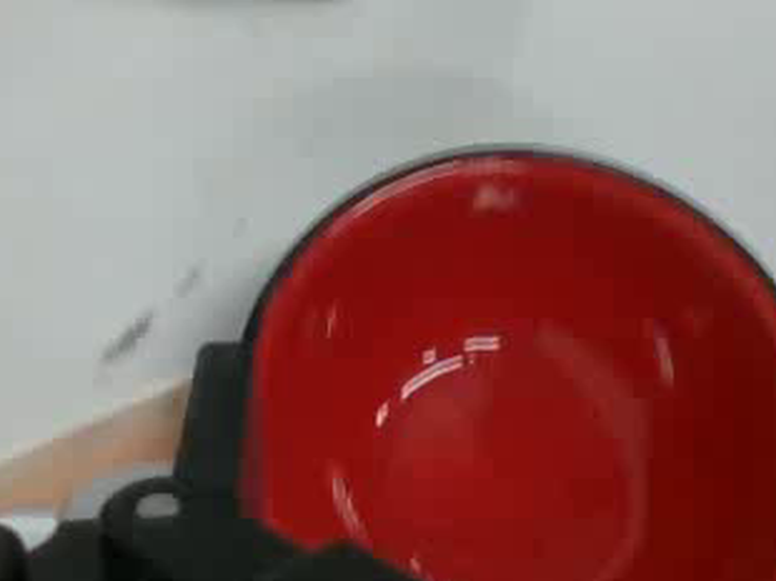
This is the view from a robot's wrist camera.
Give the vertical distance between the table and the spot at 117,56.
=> 0.0 centimeters
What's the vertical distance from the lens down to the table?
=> 42.6 centimeters
